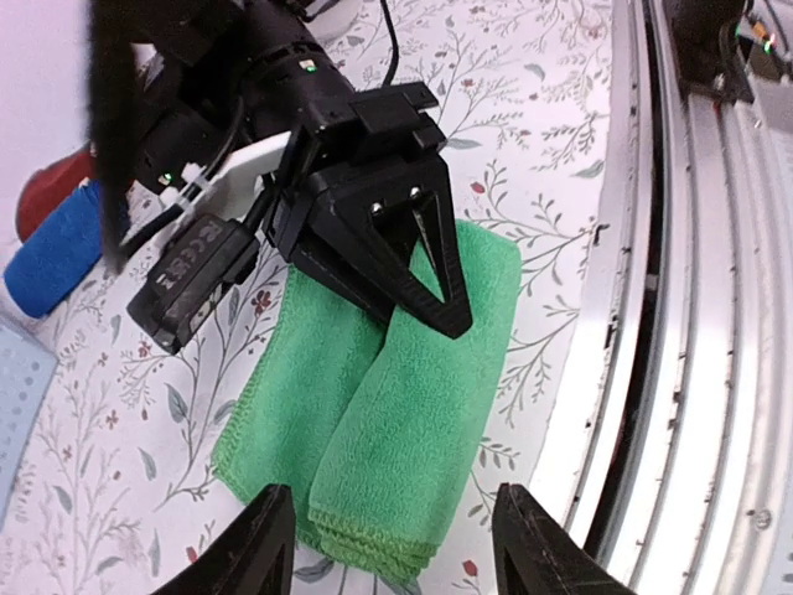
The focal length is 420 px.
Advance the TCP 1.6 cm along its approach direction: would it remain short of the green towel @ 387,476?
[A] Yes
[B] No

[A] Yes

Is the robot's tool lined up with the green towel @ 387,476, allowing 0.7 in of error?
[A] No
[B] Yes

[A] No

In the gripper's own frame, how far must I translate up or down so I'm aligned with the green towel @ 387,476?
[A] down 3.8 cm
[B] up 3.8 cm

[A] down 3.8 cm

